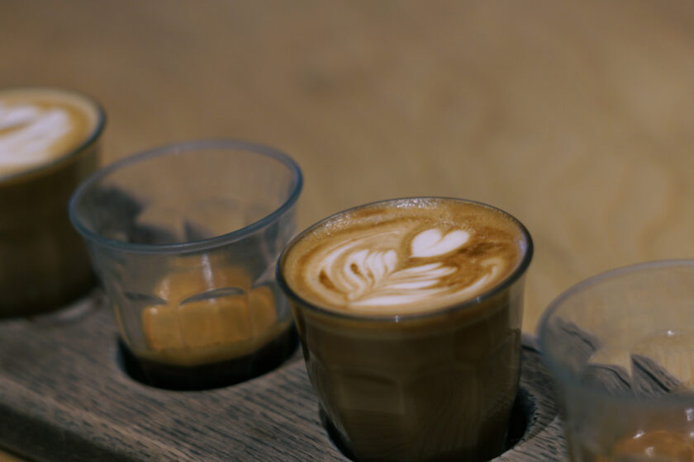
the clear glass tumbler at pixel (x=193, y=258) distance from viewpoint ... 18.1 in
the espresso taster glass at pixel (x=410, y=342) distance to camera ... 15.8 in
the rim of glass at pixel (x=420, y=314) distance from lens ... 15.5 in
